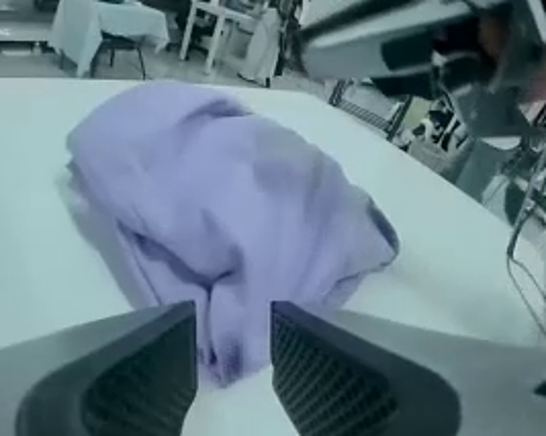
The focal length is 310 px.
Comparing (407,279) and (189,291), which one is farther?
(407,279)

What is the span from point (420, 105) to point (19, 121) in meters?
1.650

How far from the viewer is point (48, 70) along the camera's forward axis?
1914mm

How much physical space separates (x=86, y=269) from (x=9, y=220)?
7.0cm

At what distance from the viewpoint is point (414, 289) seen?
0.949 ft

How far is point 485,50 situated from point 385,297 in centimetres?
20.3

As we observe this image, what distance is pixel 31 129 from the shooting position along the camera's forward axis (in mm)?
246

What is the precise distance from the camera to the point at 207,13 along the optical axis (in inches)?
129.74

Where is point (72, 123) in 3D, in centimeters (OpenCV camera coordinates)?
(-21.5, -9.5, 27.9)

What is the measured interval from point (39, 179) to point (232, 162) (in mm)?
160

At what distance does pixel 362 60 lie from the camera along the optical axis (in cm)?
16.7

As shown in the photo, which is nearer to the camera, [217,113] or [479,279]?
[217,113]

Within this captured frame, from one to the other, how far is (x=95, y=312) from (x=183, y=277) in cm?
5.8

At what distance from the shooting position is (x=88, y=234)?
0.194 m

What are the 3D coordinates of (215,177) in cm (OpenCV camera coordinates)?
(-3.9, -2.7, 20.7)

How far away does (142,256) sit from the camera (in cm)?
19.4

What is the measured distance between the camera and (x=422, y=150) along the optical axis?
7.613ft

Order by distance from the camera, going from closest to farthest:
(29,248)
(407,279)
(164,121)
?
(29,248)
(164,121)
(407,279)

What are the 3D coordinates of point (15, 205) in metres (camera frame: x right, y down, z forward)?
(-0.186, -0.001, 0.181)

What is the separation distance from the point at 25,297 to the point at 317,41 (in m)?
0.231

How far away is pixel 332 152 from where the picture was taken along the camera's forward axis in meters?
0.465

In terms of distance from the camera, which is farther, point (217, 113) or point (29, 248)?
point (217, 113)

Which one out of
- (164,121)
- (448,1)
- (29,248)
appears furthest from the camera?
(164,121)
